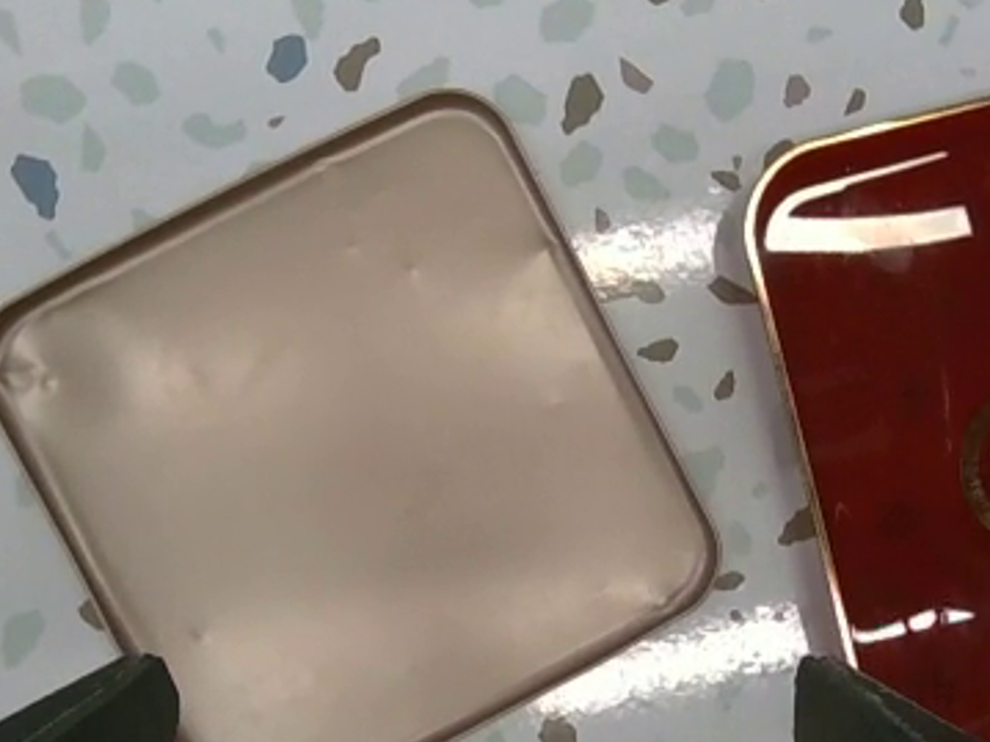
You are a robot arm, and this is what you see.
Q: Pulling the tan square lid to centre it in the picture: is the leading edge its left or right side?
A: right
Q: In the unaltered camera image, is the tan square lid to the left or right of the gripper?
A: left
